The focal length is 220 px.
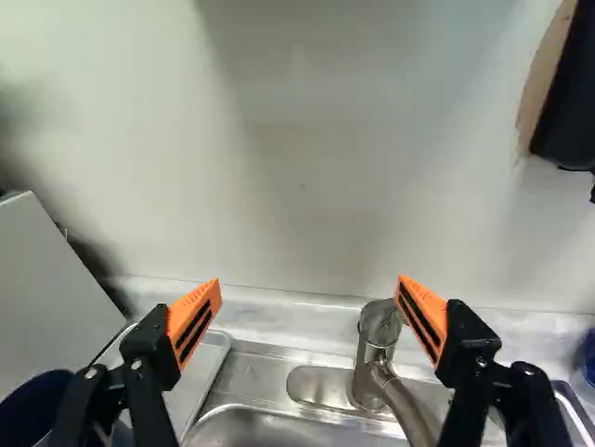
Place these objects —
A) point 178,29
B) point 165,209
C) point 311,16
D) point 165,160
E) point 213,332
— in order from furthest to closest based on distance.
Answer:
point 213,332
point 165,209
point 165,160
point 178,29
point 311,16

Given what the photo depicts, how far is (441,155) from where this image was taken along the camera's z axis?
0.821 feet

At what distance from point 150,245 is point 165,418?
414 millimetres

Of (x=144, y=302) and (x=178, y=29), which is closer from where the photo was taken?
(x=178, y=29)

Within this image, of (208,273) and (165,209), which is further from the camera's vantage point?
(208,273)

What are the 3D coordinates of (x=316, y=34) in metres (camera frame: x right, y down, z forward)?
(0.010, -0.190, 0.212)

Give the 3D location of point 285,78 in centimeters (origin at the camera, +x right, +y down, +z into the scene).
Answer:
(-2.2, -16.4, 23.6)

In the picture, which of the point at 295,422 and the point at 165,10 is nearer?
the point at 165,10

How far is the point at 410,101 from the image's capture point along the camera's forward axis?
0.747 feet

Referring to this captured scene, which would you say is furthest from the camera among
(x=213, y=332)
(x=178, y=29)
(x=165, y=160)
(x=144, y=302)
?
(x=144, y=302)

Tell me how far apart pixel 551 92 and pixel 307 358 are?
1.547 ft

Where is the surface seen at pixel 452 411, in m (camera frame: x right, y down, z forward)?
(0.057, 0.070, 0.085)

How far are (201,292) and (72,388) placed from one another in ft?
0.240

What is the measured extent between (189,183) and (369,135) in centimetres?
26.1

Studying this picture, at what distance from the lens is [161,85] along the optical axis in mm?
262

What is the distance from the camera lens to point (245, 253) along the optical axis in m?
0.384

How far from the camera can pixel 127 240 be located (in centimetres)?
42.1

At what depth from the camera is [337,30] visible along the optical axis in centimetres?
20.7

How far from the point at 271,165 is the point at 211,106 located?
9.6 centimetres

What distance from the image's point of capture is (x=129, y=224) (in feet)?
1.303

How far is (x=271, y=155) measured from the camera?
0.284 m

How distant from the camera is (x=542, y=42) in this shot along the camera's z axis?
18.5 centimetres

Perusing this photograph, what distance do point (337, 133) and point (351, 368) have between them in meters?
0.367
